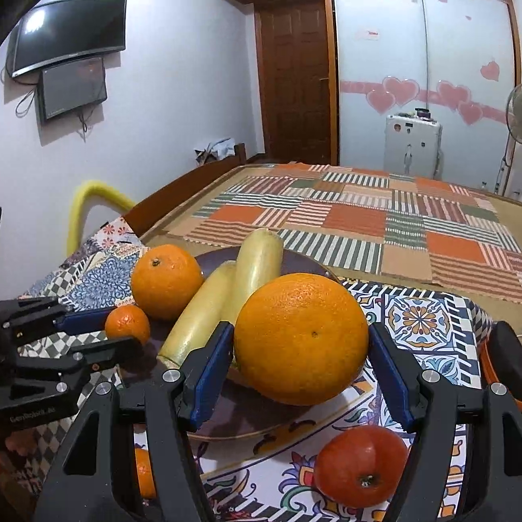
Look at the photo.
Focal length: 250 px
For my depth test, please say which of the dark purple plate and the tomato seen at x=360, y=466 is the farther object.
the dark purple plate
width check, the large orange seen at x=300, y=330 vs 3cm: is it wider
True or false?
true
